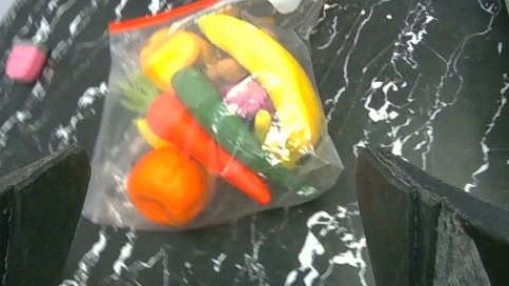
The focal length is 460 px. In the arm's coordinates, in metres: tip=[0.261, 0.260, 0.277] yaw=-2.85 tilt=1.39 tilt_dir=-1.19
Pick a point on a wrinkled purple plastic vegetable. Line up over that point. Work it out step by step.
Wrinkled purple plastic vegetable: pixel (246, 97)
Spot straight below the gripper: (356, 267)
Offset right in the image ≈ -0.059 m
Offset up in the image ≈ 0.125 m
Image right, in the arm's axes = (cos(yaw), sin(yaw)) = (cos(-2.85), sin(-2.85)) = (-0.958, -0.287)
Image up, in the arm's axes = (-sin(yaw), cos(yaw)) = (0.287, -0.958)
Move = offset right × image right + offset up × image up = -0.059 × (-0.958, -0.287) + 0.125 × (0.287, -0.958) = (0.092, -0.103) m
Goal = tip + move = (0.261, 0.260) + (0.092, -0.103) = (0.353, 0.157) m
Distance to move = √(0.092² + (-0.103)²) = 0.138 m
Lined up before moving (within 0.02 m)? 0.138 ≥ 0.02, so no
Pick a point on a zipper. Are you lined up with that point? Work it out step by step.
Zipper: pixel (138, 23)
Spot straight below the gripper: (356, 267)
Offset right in the image ≈ -0.199 m
Offset up in the image ≈ 0.263 m
Image right, in the arm's axes = (cos(yaw), sin(yaw)) = (cos(-2.85), sin(-2.85)) = (-0.958, -0.287)
Image up, in the arm's axes = (-sin(yaw), cos(yaw)) = (0.287, -0.958)
Move = offset right × image right + offset up × image up = -0.199 × (-0.958, -0.287) + 0.263 × (0.287, -0.958) = (0.266, -0.195) m
Goal = tip + move = (0.261, 0.260) + (0.266, -0.195) = (0.527, 0.065) m
Distance to move = √(0.266² + (-0.195)²) = 0.330 m
Lined up (within 0.02 m)? 0.330 ≥ 0.02, so no
